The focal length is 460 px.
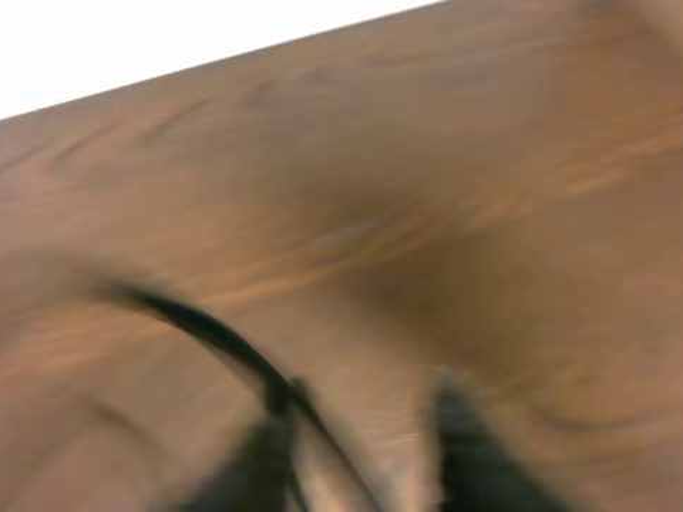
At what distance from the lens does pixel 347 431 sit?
1.338 ft

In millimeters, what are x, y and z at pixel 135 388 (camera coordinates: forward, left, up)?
(435, 191, -124)

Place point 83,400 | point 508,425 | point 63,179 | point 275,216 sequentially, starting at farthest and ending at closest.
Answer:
1. point 63,179
2. point 275,216
3. point 83,400
4. point 508,425

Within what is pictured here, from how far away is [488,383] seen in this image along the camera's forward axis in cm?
41.8

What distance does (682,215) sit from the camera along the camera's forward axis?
483mm

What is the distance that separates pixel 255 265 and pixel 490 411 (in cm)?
26.9

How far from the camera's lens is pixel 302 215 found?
1.675ft

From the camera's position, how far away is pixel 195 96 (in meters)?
0.60

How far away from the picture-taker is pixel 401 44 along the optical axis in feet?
2.04

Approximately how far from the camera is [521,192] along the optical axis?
508mm

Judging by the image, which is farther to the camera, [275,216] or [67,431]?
[275,216]

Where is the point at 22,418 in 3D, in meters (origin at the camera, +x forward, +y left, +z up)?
(0.429, 0.292, -0.149)

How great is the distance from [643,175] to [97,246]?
0.61 metres

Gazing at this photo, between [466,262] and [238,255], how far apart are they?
23.8 centimetres

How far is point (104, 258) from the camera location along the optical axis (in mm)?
500

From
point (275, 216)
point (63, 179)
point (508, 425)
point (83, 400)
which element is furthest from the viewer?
point (63, 179)

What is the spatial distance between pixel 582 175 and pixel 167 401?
0.50 metres

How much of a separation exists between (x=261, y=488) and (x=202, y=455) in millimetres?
392

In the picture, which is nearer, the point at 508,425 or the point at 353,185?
the point at 508,425

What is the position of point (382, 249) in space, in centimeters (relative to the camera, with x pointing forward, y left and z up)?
(48.6, -4.3, 0.7)

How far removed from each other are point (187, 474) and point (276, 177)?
1.035 feet

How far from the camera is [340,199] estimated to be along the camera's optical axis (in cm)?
51.7
